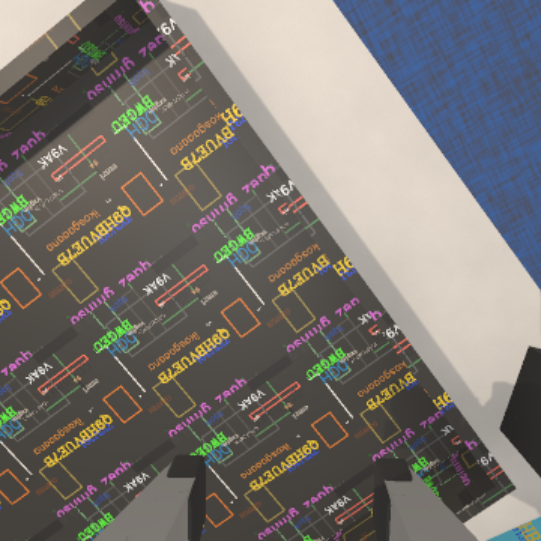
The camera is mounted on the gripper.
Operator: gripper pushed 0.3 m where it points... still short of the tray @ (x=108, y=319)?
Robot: Nope
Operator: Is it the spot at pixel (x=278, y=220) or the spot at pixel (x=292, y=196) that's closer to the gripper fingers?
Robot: The spot at pixel (x=292, y=196)
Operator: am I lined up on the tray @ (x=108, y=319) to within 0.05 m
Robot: Nope
